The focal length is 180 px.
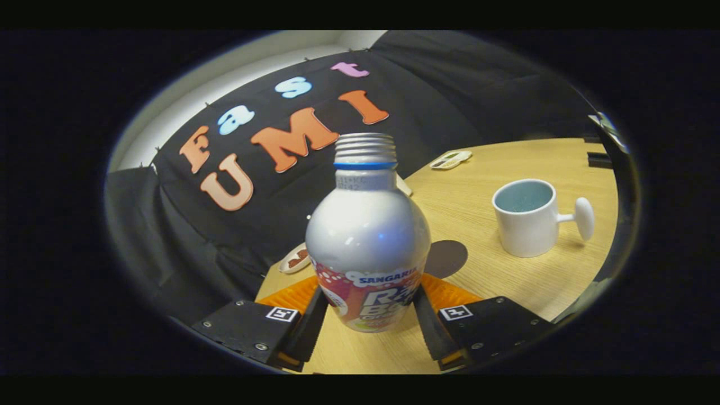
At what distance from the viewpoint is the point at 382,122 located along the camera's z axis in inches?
25.26

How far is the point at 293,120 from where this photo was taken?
587mm

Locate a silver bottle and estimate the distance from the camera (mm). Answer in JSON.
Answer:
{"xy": [367, 236], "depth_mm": 73}

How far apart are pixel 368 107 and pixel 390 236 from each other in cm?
71.8

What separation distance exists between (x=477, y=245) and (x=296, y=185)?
2.075 ft

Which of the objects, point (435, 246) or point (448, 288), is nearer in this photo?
point (448, 288)

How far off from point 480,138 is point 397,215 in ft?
2.902

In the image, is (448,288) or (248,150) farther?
(248,150)

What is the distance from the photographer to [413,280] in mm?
89

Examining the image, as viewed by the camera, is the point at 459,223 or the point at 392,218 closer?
the point at 392,218

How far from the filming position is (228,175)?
1.930ft

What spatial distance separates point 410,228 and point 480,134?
0.883 m

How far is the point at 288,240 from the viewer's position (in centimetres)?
71.3

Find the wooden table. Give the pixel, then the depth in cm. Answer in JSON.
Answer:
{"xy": [484, 292], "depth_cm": 13.8}

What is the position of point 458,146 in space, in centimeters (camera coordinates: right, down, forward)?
(42.8, -32.9, 71.0)

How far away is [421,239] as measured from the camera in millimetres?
83

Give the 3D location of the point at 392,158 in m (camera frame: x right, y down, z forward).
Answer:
(0.013, -0.027, 0.082)

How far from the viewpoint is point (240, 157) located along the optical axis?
58.2cm

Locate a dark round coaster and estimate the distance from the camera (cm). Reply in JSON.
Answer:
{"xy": [447, 257], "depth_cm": 21.4}

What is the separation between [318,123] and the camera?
60.8cm

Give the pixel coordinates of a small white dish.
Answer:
(293,260)

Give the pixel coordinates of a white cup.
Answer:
(529, 216)
